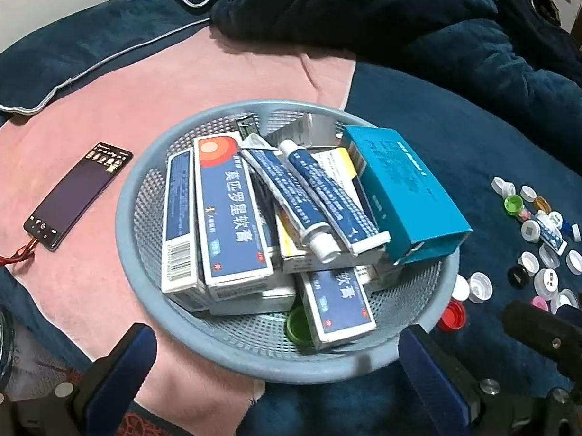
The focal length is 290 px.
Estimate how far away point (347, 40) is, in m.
0.52
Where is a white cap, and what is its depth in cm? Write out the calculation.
Pixel: (324, 247)
Edges: (315, 234), (333, 259)
Span in pixels = √((333 - 315)² + (259 - 234)²) = 31 px
Real span ≈ 1.6 cm
Depth = focal length · real span / span in pixels = 290 · 1.6 / 31 = 15.0 cm
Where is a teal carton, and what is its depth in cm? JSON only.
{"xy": [409, 203], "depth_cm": 18.2}
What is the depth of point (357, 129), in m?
0.23
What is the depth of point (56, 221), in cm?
25.5
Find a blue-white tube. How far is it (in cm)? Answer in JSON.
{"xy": [356, 230], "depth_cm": 16.5}
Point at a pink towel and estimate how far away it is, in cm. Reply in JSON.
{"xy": [80, 288], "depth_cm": 23.7}
